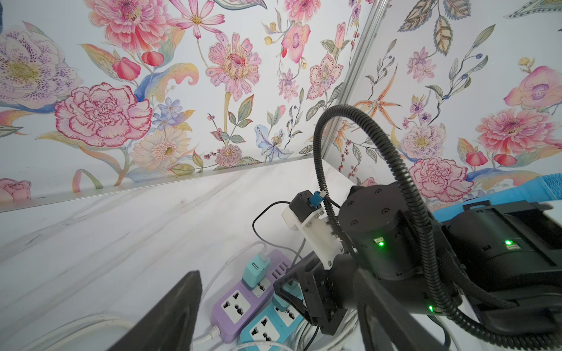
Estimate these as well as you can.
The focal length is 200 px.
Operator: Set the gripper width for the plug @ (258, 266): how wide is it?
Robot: About 3.4 cm
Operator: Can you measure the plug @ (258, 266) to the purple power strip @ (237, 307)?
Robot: About 6.5 cm
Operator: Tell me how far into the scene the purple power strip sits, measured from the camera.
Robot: About 30.6 cm
